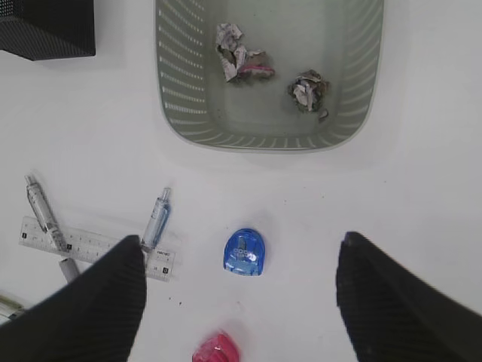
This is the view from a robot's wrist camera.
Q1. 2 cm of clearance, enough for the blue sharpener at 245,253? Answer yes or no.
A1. No.

